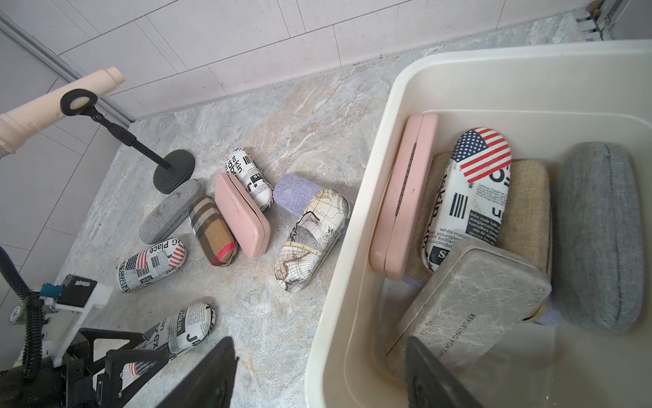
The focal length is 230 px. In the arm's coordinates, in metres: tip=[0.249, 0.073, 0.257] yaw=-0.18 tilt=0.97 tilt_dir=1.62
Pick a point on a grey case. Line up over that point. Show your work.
Grey case: at (485, 289)
Going straight down, the gripper lands at: (375, 343)
Error right in the picture ~ 0.105 m
Error up in the picture ~ 0.037 m
Picture right, in the arm's axes = (cos(yaw), sin(yaw)) = (cos(-0.18), sin(-0.18)) = (0.984, -0.179)
Picture up, in the arm's axes = (-sin(yaw), cos(yaw)) = (0.179, 0.984)
Move = error right * picture right + error up * picture up = 0.105 * (0.984, -0.179) + 0.037 * (0.179, 0.984) = (0.110, 0.018) m
Goal = tip + move = (0.249, 0.073) + (0.110, 0.018) = (0.359, 0.091) m
Distance to move = sqrt(0.110**2 + 0.018**2) = 0.111 m
Lined up to begin with (within 0.02 m)? 0.111 >= 0.02, so no
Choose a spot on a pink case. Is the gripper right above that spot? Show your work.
Pink case: at (395, 228)
Going straight down, the gripper lands at: (375, 343)
Error right in the picture ~ 0.041 m
Error up in the picture ~ 0.086 m
Picture right, in the arm's axes = (cos(yaw), sin(yaw)) = (cos(-0.18), sin(-0.18)) = (0.984, -0.179)
Picture up, in the arm's axes = (-sin(yaw), cos(yaw)) = (0.179, 0.984)
Move = error right * picture right + error up * picture up = 0.041 * (0.984, -0.179) + 0.086 * (0.179, 0.984) = (0.056, 0.077) m
Goal = tip + move = (0.249, 0.073) + (0.056, 0.077) = (0.305, 0.150) m
Distance to move = sqrt(0.056**2 + 0.077**2) = 0.095 m
Lined up (within 0.02 m)? 0.095 >= 0.02, so no
